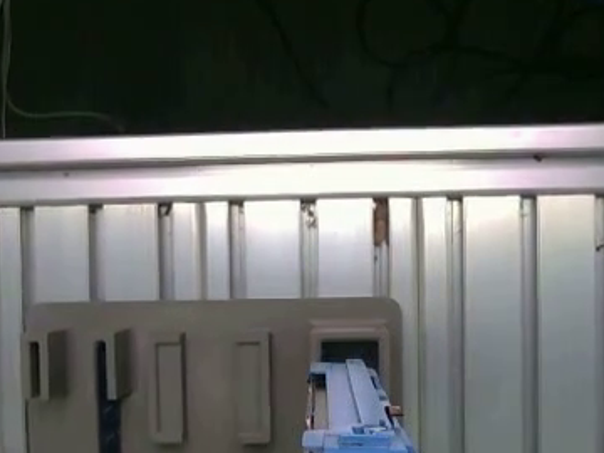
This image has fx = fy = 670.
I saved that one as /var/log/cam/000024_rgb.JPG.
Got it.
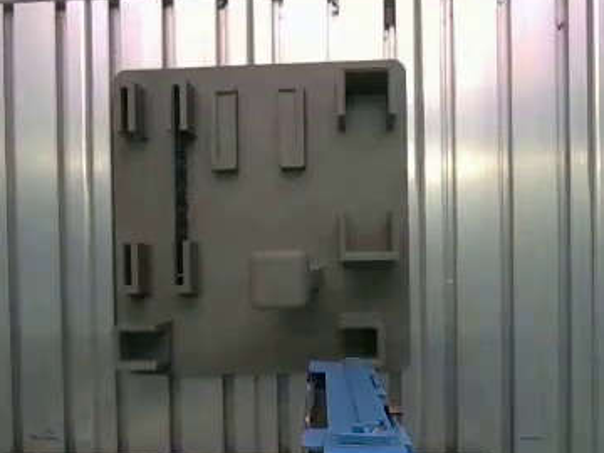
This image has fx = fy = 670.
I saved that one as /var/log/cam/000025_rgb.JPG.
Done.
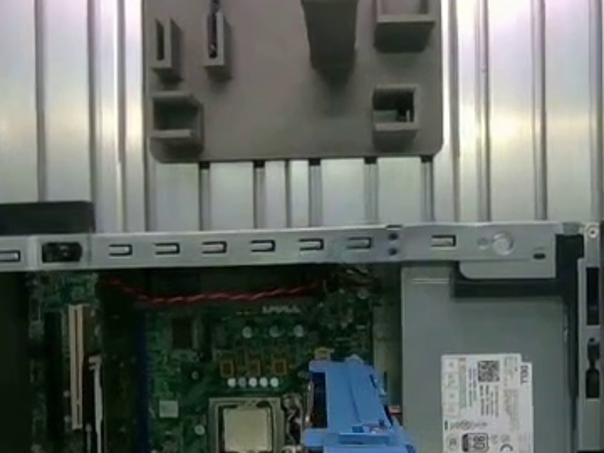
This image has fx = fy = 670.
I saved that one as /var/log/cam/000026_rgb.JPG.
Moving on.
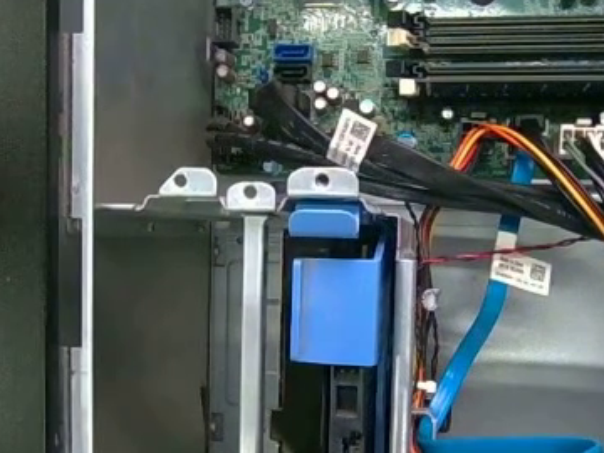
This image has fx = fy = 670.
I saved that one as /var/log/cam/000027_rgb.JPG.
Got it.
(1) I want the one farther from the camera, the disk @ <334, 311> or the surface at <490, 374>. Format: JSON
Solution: {"answer": "surface at <490, 374>"}
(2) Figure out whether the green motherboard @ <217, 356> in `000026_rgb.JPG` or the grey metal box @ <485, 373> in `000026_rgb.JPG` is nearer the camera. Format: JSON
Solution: {"answer": "grey metal box"}
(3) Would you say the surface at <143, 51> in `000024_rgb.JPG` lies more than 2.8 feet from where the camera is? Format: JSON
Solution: {"answer": true}
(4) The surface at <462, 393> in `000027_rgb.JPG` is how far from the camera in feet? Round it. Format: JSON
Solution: {"answer_ft": 1}
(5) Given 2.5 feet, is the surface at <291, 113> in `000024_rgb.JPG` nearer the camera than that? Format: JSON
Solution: {"answer": false}
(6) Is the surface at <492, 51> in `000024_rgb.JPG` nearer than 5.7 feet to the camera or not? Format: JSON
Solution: {"answer": true}
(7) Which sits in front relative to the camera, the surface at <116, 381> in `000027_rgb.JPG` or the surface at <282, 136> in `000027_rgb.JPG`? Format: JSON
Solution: {"answer": "surface at <116, 381> in `000027_rgb.JPG`"}
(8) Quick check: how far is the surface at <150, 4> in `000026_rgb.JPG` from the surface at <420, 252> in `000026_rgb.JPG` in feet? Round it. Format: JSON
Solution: {"answer_ft": 1}
